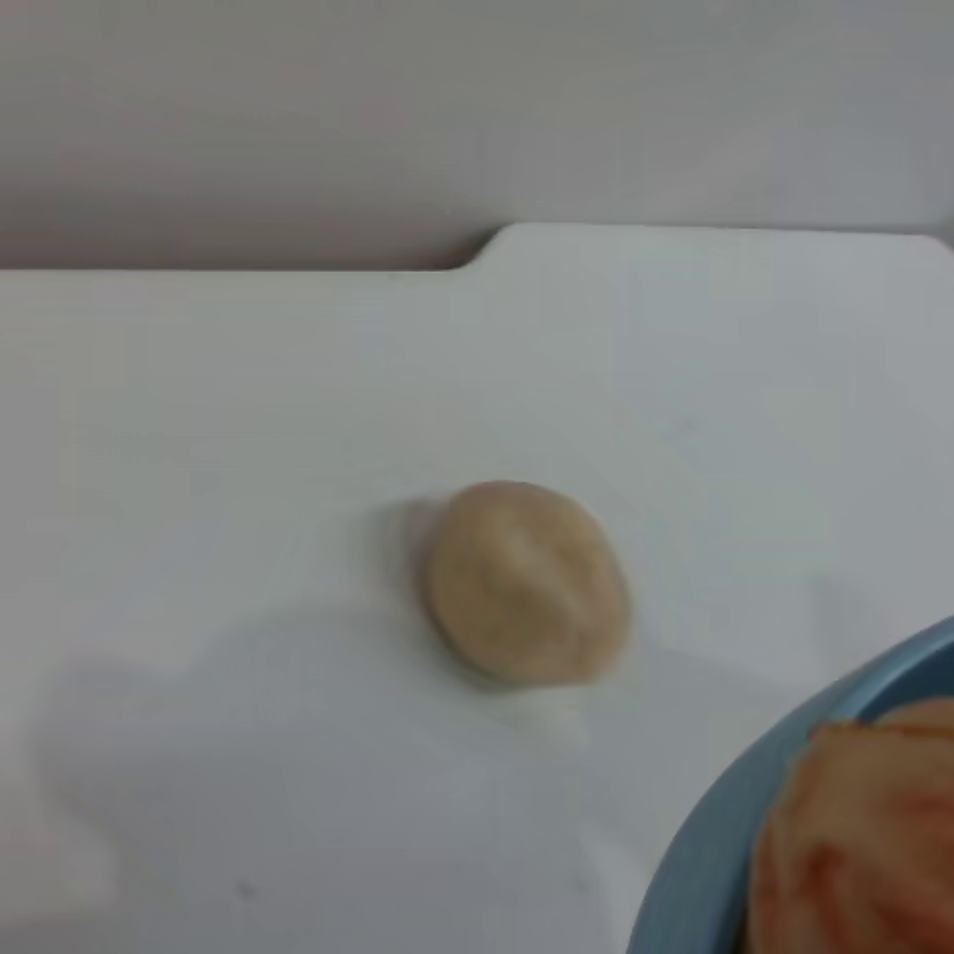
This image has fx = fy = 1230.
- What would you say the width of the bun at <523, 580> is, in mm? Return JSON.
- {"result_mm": 60}
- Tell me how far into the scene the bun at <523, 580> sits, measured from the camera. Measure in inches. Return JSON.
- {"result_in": 14.0}
